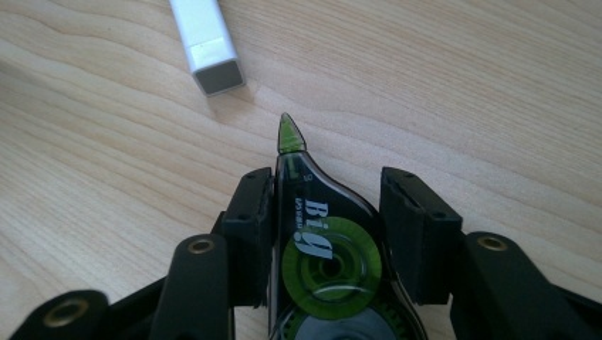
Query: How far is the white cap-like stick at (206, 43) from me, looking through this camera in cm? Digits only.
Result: 12.3
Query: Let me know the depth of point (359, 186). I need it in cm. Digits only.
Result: 12.5
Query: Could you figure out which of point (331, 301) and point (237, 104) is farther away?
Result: point (237, 104)
